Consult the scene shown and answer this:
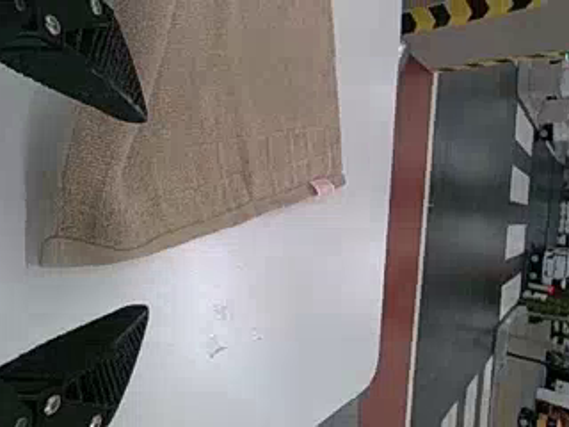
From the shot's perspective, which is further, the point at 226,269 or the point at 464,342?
the point at 464,342

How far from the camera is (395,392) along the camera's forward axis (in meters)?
2.863

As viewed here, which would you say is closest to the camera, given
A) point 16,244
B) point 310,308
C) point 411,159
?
point 16,244

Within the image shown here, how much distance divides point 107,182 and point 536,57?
9.681ft

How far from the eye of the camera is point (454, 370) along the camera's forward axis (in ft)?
13.337

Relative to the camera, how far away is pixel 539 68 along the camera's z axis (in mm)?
5786

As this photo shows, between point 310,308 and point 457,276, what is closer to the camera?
point 310,308

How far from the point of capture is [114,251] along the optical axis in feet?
0.818

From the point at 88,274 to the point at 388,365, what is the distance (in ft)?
9.241

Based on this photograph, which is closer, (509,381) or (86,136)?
(86,136)

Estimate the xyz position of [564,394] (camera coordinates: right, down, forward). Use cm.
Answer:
(684.6, 441.7, 914.5)

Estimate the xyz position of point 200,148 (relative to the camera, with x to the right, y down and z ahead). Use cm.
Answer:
(-6.6, -5.1, 30.7)

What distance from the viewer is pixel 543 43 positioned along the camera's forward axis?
221.3cm

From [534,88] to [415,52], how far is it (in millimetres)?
4649

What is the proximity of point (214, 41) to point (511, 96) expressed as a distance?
6.182 metres

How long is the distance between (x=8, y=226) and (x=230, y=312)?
0.183 metres

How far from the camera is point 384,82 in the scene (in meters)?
0.531

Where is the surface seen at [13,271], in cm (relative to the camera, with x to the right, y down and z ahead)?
(-15.5, 3.3, 22.4)

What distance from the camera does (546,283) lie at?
7.967 meters

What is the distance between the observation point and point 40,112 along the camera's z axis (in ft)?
0.767

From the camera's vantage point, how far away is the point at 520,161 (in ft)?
20.773

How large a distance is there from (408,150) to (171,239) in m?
2.611

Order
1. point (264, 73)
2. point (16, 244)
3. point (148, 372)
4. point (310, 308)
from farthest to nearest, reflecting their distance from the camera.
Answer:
point (310, 308) > point (264, 73) > point (148, 372) > point (16, 244)
